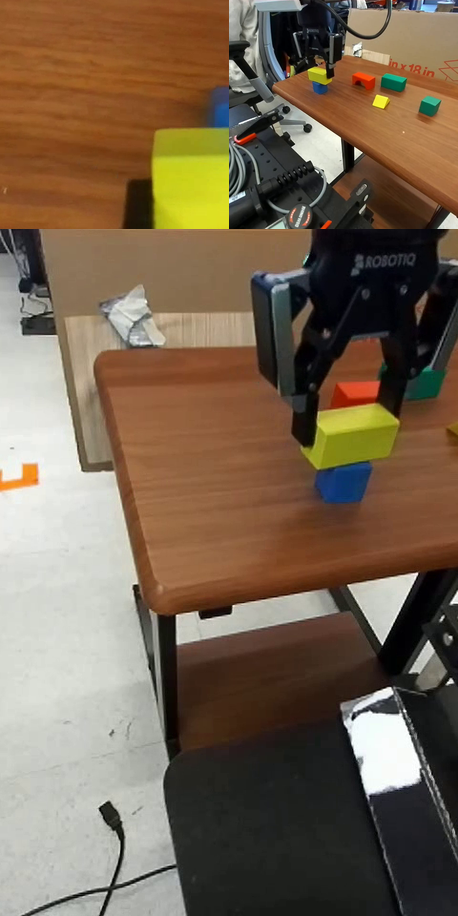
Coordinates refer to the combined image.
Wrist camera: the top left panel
### How far into the scene is point (x=23, y=22), counting from the camera (centimeters)?
20.8

### what is distance of point (x=31, y=173) to the camera
I need it in centimeters.
22.1

### what depth is point (x=1, y=67) at
I need it in centimeters.
21.3

### What distance separates point (x=47, y=185) from the camera (centimeters)?
22.1

### Depth to point (x=101, y=69), please. I need it in centimeters.
20.8

### What's the depth of point (x=157, y=183) in this frame (centimeters)?
14.2

